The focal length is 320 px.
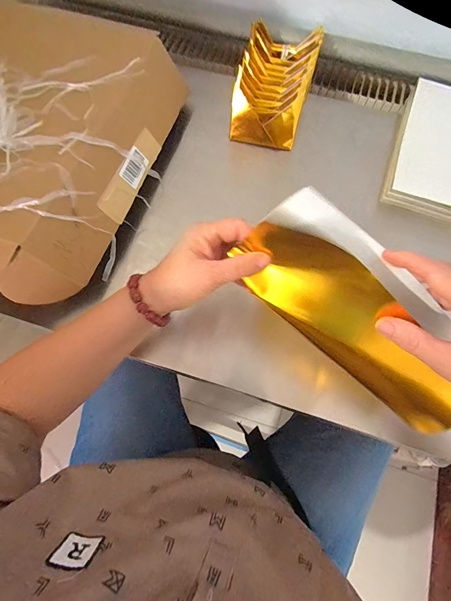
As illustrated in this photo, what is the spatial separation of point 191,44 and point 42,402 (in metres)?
0.642

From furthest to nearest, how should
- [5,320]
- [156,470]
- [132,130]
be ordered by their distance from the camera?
1. [5,320]
2. [132,130]
3. [156,470]

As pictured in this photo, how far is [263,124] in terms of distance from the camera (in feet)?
1.538

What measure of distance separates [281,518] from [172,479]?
0.110 metres

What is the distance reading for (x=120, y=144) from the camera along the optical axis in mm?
408

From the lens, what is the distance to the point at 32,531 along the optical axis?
219 millimetres

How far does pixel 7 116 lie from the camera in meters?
0.364

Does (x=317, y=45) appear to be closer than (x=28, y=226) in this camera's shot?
No

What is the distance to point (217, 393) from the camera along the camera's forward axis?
40.25 inches

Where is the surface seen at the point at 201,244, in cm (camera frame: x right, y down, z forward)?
(-2.2, -5.2, 29.9)

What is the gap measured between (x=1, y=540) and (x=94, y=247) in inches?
11.39

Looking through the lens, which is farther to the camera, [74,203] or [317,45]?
[317,45]

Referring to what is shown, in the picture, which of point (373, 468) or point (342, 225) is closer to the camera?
point (342, 225)

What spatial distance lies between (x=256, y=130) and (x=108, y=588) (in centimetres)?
52.5

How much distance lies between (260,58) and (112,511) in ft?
1.988

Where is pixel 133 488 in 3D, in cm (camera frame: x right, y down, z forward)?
(-8.1, 16.6, 28.3)

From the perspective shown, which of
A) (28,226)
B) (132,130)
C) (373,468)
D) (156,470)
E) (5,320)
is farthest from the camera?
(5,320)

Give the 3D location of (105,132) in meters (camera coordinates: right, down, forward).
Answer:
(-0.146, -0.204, 0.390)

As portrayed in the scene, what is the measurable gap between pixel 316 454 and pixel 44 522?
378mm

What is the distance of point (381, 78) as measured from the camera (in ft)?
1.797

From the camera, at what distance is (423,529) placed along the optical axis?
0.955 metres

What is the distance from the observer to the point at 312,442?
0.490 m

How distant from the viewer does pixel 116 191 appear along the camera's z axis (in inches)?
16.20
